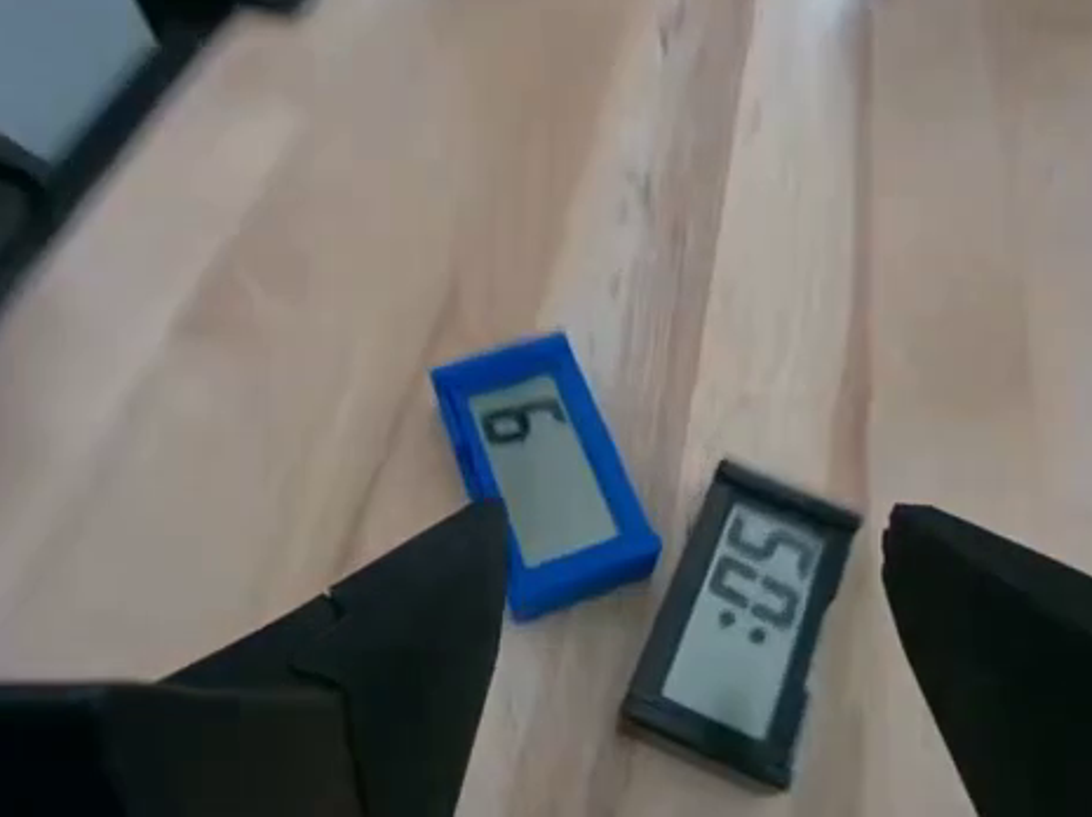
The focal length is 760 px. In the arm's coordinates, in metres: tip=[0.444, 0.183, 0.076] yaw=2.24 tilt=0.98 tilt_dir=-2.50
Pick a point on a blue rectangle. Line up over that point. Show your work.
Blue rectangle: pixel (581, 574)
Spot straight below the gripper: (659, 653)
Error right in the picture ≈ -0.016 m
Error up in the picture ≈ 0.013 m
Picture right, in the arm's axes = (cos(yaw), sin(yaw)) = (cos(2.24), sin(2.24)) = (-0.620, 0.784)
Picture up, in the arm's axes = (-sin(yaw), cos(yaw)) = (-0.784, -0.620)
Move = error right × picture right + error up × picture up = -0.016 × (-0.620, 0.784) + 0.013 × (-0.784, -0.620) = (0.000, -0.021) m
Target = tip + move = (0.444, 0.183) + (0.000, -0.021) = (0.444, 0.162) m
Length of the move = √(0.000² + (-0.021)²) = 0.021 m
Lined up to begin with (within 0.02 m)? 0.021 ≥ 0.02, so no
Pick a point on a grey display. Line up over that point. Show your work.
Grey display: pixel (538, 463)
Spot straight below the gripper: (659, 653)
Error right in the picture ≈ -0.027 m
Error up in the picture ≈ 0.039 m
Picture right, in the arm's axes = (cos(yaw), sin(yaw)) = (cos(2.24), sin(2.24)) = (-0.620, 0.784)
Picture up, in the arm's axes = (-sin(yaw), cos(yaw)) = (-0.784, -0.620)
Move = error right × picture right + error up × picture up = -0.027 × (-0.620, 0.784) + 0.039 × (-0.784, -0.620) = (-0.014, -0.045) m
Target = tip + move = (0.444, 0.183) + (-0.014, -0.045) = (0.430, 0.138) m
Length of the move = √((-0.014)² + (-0.045)²) = 0.047 m
Lined up to begin with (within 0.02 m)? 0.047 ≥ 0.02, so no
